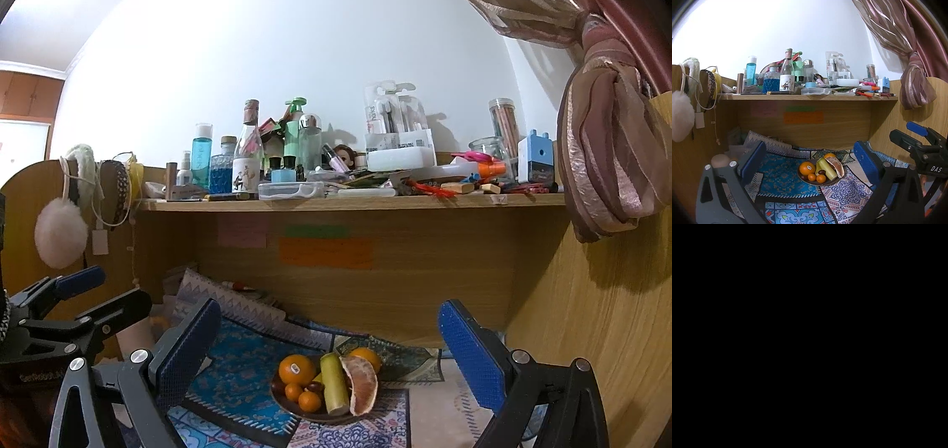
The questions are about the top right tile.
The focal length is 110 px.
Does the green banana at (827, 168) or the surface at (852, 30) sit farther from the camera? surface at (852, 30)
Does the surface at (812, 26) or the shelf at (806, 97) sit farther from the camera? surface at (812, 26)
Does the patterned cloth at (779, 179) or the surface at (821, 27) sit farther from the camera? surface at (821, 27)
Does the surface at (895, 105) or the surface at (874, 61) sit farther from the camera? surface at (874, 61)
